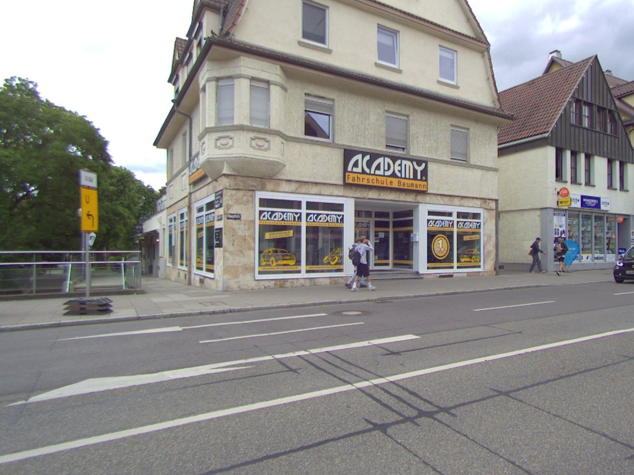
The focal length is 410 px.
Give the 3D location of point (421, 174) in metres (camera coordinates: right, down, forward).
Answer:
(4.21, -2.45, 16.33)

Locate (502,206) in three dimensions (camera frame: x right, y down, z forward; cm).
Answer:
(1046, -167, 2263)

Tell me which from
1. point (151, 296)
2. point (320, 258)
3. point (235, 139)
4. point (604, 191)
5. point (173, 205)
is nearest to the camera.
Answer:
point (151, 296)

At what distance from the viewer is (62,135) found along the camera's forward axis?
3156 cm

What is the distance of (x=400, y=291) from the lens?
12163 millimetres

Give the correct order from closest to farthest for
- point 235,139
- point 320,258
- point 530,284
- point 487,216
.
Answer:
point 235,139, point 530,284, point 320,258, point 487,216

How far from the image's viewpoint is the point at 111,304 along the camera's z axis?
32.7ft

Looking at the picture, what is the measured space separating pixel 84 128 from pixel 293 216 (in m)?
27.2

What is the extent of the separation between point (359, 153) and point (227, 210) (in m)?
5.23

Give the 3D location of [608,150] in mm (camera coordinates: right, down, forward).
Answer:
(17312, -4981, 23296)

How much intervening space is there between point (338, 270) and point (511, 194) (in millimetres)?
12853

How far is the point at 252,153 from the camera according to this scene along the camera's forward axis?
1292 centimetres

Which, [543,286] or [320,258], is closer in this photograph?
[543,286]

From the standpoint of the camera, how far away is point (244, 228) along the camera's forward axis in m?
13.2

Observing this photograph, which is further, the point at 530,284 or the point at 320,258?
the point at 320,258

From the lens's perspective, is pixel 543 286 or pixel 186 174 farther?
pixel 186 174

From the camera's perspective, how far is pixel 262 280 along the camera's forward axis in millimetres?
13431

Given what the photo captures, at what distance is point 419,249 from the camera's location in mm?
16483

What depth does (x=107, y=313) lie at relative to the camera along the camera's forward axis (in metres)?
8.81

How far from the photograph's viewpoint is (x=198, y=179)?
16.0m

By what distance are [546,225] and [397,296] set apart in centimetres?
1309

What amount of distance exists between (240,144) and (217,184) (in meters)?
1.43

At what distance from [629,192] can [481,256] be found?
45.2ft
